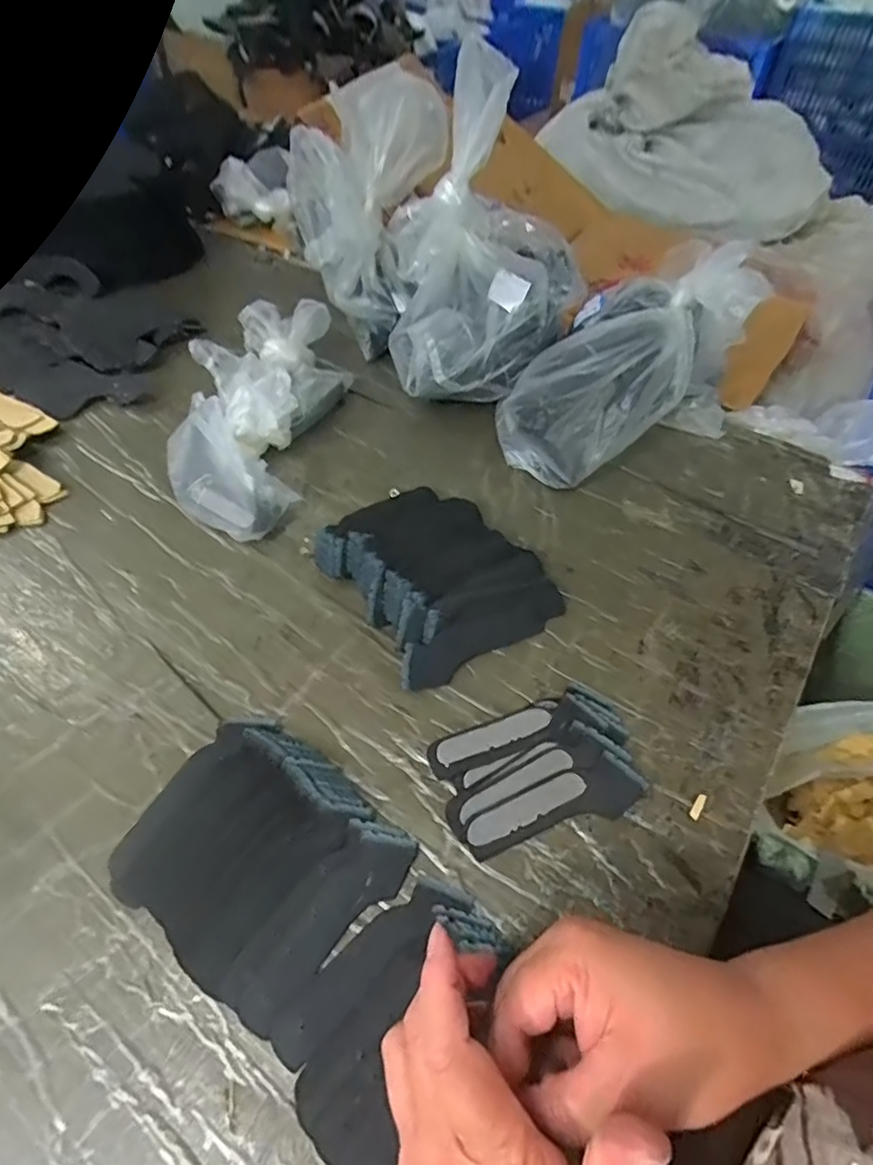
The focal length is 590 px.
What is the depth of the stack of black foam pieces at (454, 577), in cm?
50.2
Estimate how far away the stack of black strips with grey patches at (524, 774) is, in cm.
39.9
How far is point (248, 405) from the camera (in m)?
0.560
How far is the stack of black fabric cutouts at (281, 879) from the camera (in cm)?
36.3
